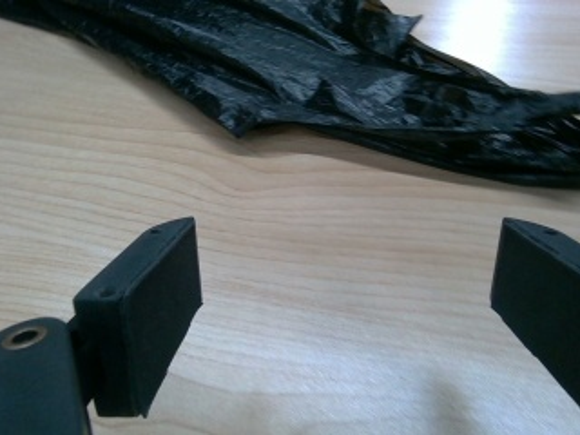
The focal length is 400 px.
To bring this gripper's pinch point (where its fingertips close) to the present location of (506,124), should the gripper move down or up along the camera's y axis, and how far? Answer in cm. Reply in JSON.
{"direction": "up", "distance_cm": 4.7}

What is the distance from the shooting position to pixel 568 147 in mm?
168

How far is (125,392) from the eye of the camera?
6.9 centimetres

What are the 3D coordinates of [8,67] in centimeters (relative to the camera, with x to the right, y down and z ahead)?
(-20.8, -11.1, 30.0)

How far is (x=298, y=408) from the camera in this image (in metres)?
0.122

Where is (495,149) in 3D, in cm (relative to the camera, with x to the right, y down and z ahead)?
(9.4, -3.1, 17.5)

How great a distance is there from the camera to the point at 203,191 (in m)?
0.191

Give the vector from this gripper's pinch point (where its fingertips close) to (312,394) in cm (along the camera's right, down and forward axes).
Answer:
(-0.8, 5.0, 1.3)

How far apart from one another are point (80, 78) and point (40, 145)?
0.242 ft

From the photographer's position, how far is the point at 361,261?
0.510 ft

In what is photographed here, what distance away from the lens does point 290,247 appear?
16.4cm

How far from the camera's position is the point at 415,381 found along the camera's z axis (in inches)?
4.86

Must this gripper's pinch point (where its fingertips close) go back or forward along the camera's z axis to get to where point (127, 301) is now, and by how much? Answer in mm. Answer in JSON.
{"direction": "back", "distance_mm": 46}

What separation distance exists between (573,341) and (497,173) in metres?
0.122

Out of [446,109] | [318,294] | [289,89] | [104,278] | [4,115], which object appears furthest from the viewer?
[4,115]

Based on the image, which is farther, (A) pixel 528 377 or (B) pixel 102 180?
(B) pixel 102 180

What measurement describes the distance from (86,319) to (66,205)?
150 mm

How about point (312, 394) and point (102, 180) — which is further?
point (102, 180)

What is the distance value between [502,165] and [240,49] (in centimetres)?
17.6

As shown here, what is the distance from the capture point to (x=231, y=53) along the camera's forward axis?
249mm

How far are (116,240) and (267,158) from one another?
0.263ft

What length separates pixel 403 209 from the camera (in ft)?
0.562

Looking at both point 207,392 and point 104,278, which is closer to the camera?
point 104,278

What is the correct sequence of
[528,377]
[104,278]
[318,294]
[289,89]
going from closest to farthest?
[104,278] < [528,377] < [318,294] < [289,89]

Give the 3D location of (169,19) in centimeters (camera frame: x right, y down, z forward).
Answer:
(-8.6, -14.3, 28.7)

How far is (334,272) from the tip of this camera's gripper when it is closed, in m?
0.045

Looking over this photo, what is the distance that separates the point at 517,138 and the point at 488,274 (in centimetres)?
7.1
